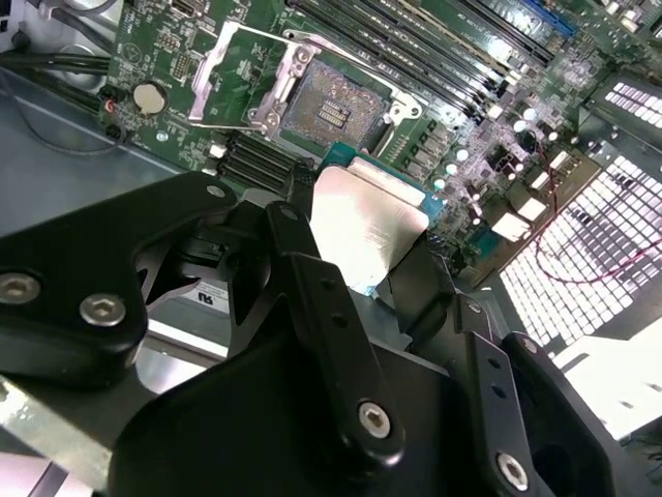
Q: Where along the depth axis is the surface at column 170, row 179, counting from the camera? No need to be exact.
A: 10 centimetres
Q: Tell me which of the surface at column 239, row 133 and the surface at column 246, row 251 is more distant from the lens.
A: the surface at column 239, row 133
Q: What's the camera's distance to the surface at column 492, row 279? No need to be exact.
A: 31 centimetres
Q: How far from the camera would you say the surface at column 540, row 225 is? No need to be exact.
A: 29 centimetres
